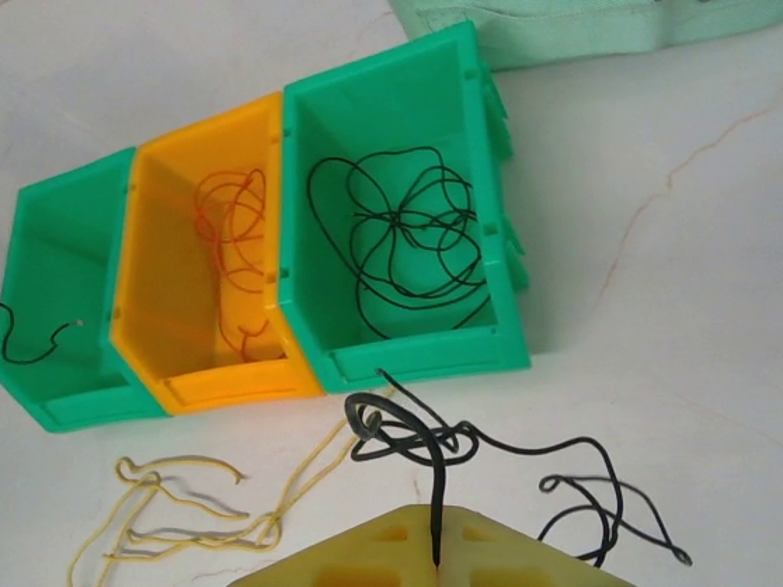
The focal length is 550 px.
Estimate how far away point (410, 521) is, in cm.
8.4
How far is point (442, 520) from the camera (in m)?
0.084
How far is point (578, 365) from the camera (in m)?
0.302
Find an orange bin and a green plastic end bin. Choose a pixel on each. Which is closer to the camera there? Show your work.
Orange bin: at (201, 330), depth ≈ 38.9 cm
Green plastic end bin: at (425, 94), depth ≈ 32.3 cm
Compare the depths: 32.3 < 38.9
Closer to the camera: green plastic end bin
